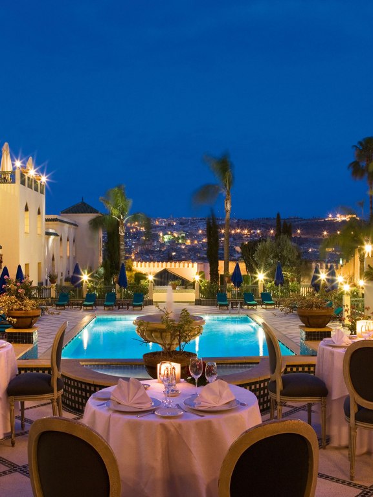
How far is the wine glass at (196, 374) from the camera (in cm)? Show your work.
Edge pixels: (196, 357), (196, 387)
Actual size ≈ 22.2 cm
Apparent size = 387 - 357 = 30 px
Focal length ≈ 530 px
Distance from the camera = focal length · actual size / apparent size = 530 · 22.2 / 30 = 392.2 cm
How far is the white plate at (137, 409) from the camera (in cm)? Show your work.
Edge pixels: (107, 405), (161, 403)
Actual size ≈ 36.4 cm
Apparent size = √((161 - 107)² + (405 - 403)²) = 54 px
Distance from the camera = focal length · actual size / apparent size = 530 · 36.4 / 54 = 357.3 cm
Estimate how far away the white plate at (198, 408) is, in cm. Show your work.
Edge pixels: (183, 401), (237, 407)
Actual size ≈ 36.3 cm
Apparent size = √((237 - 183)² + (407 - 401)²) = 54 px
Distance from the camera = focal length · actual size / apparent size = 530 · 36.3 / 54 = 356.3 cm
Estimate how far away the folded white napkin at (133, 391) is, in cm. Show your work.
Edge pixels: (110, 399), (151, 399)
Actual size ≈ 27.5 cm
Apparent size = 151 - 110 = 41 px
Distance from the camera = focal length · actual size / apparent size = 530 · 27.5 / 41 = 355.5 cm
